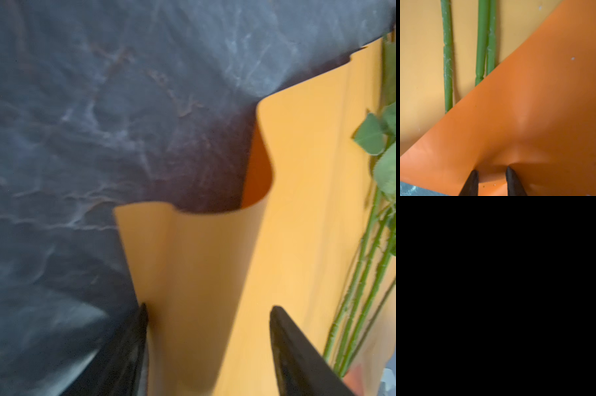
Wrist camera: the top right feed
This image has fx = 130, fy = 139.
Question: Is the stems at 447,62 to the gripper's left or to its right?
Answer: left

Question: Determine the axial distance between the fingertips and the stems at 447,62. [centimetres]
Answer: 3.0

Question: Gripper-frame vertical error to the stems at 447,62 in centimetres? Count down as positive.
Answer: -7.1

